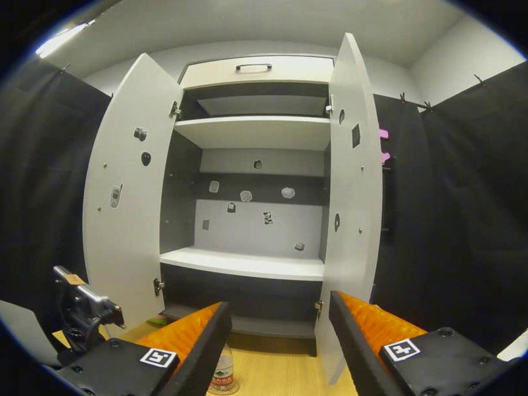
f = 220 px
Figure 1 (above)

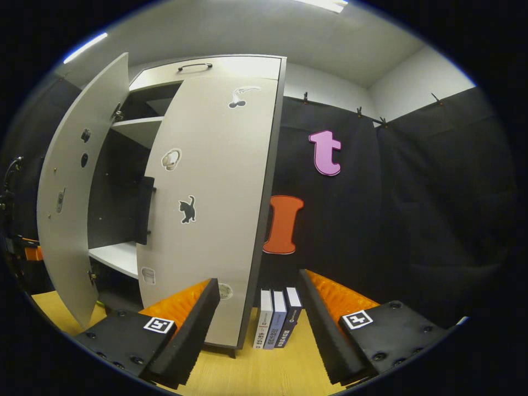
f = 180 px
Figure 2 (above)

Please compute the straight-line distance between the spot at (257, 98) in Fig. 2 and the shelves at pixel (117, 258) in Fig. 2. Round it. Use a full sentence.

The estimated distance from the shelves at pixel (117, 258) in Fig. 2 to the spot at (257, 98) in Fig. 2 is 62 centimetres.

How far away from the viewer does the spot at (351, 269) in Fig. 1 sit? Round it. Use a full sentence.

The estimated depth of the spot at (351, 269) in Fig. 1 from the camera is 29 centimetres.

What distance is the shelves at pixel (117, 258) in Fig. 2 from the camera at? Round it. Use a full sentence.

The distance from the camera to the shelves at pixel (117, 258) in Fig. 2 is 36 centimetres.

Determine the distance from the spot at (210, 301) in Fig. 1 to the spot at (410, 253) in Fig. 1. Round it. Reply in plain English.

Straight-line distance, the spot at (210, 301) in Fig. 1 to the spot at (410, 253) in Fig. 1: 98 centimetres.

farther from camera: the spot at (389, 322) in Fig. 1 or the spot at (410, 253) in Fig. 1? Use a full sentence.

Of the spot at (389, 322) in Fig. 1 and the spot at (410, 253) in Fig. 1, the more remote from the camera is the spot at (410, 253) in Fig. 1.

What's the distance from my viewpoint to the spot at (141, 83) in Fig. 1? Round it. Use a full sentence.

The spot at (141, 83) in Fig. 1 sits 36 centimetres from the camera.

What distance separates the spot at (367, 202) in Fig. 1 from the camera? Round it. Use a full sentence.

The depth of the spot at (367, 202) in Fig. 1 is 26 centimetres.

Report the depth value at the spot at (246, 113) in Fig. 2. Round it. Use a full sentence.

The estimated depth of the spot at (246, 113) in Fig. 2 from the camera is 33 centimetres.

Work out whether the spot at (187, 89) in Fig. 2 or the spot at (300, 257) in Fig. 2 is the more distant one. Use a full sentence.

In terms of distance to the camera, between the spot at (187, 89) in Fig. 2 and the spot at (300, 257) in Fig. 2 the larger belongs to the spot at (300, 257) in Fig. 2.

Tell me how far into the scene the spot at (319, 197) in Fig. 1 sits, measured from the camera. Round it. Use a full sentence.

As far as I can tell, the spot at (319, 197) in Fig. 1 is 84 centimetres from the camera.

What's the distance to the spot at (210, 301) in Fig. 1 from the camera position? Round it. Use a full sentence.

The depth of the spot at (210, 301) in Fig. 1 is 67 centimetres.

